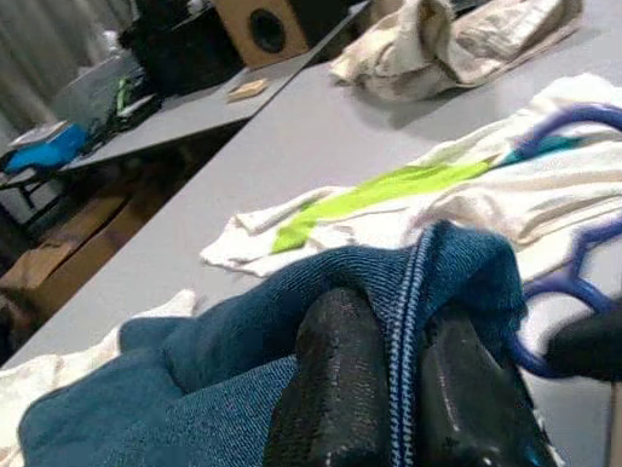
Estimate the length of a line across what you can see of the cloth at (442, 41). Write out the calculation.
True span ≈ 30.4 cm
Opposite edges: (357, 41), (559, 41)
Span in pixels = 559 - 357 = 202 px
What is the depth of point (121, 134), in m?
1.39
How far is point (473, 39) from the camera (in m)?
0.69
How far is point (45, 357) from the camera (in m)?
0.56
